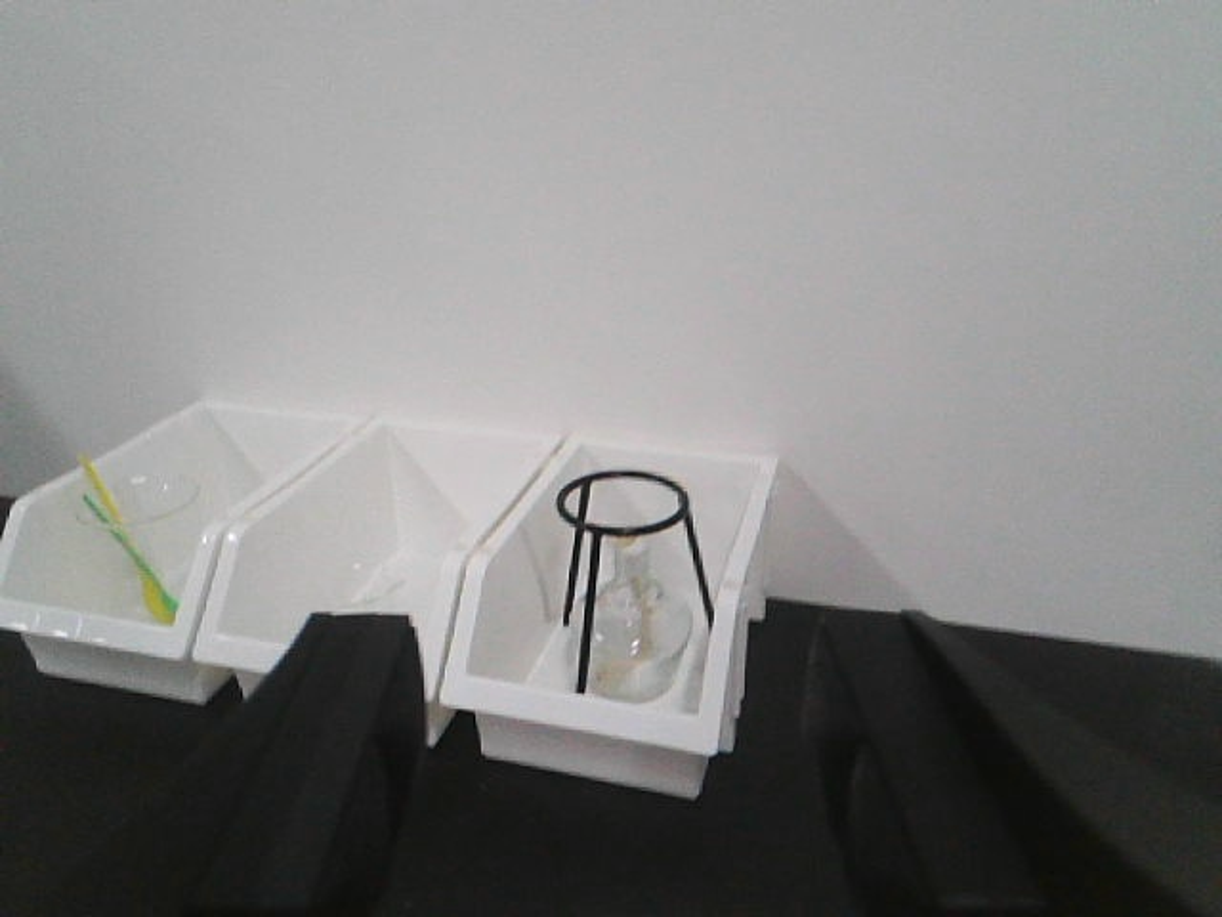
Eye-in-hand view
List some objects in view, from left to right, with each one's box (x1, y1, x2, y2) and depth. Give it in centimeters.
1. white plastic bin: [0, 401, 361, 703], 63.9 cm
2. yellow plastic spoon: [78, 455, 178, 623], 66.6 cm
3. white plastic bin: [195, 420, 559, 743], 74.2 cm
4. white plastic bin: [441, 439, 775, 799], 58.3 cm
5. clear glass flask: [588, 537, 691, 703], 58.9 cm

